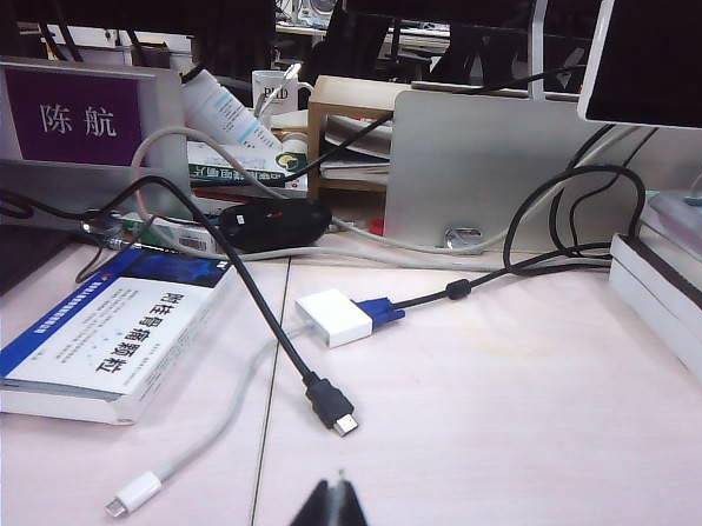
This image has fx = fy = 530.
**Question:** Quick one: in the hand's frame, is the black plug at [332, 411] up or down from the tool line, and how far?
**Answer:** 0.151 m down

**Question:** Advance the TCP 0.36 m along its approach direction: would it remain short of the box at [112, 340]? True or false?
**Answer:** False

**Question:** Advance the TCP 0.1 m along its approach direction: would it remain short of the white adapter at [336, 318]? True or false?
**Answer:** True

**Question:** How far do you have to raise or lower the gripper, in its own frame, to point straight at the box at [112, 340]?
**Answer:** 0.127 m down

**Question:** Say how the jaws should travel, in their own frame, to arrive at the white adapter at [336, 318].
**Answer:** 0.033 m left / 0.148 m down / 0.288 m forward

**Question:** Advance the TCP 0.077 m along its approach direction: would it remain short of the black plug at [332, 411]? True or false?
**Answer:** True

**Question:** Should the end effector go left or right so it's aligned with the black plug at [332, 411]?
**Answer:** Left

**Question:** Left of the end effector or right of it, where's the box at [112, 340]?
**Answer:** Left

